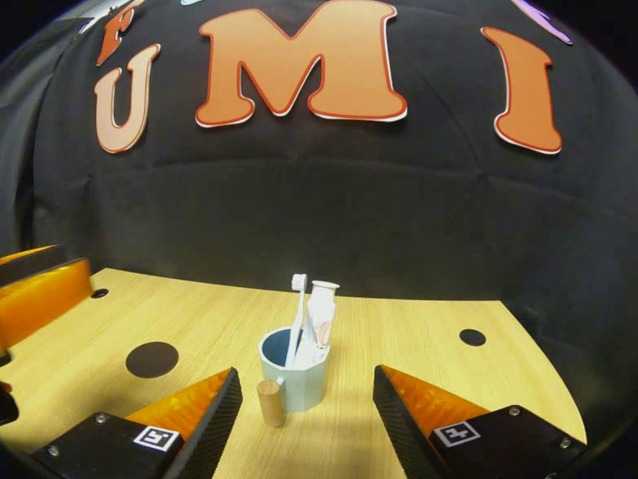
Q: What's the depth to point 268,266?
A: roughly 53.4 cm
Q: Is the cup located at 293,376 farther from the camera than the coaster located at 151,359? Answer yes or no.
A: no
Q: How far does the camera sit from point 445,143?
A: roughly 36.4 cm
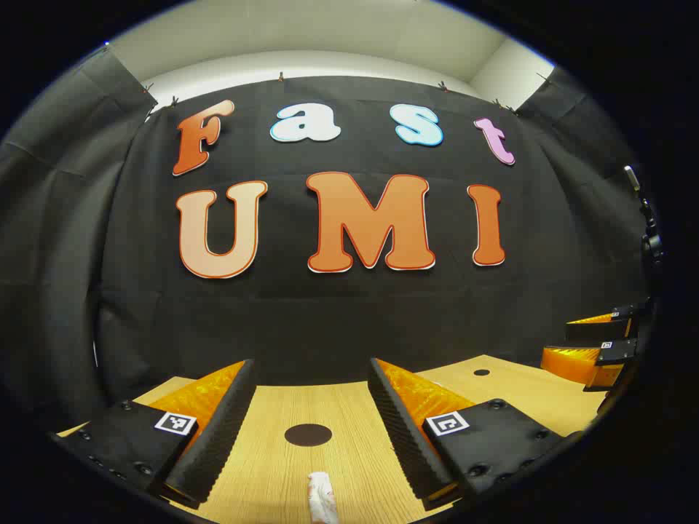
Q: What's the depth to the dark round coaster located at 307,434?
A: roughly 32.5 cm
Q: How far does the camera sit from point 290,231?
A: roughly 71.1 cm
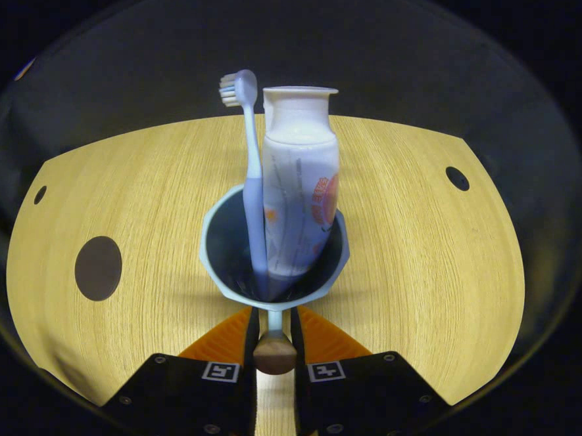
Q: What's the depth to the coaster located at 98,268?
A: roughly 16.9 cm
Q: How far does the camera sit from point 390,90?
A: roughly 24.7 cm
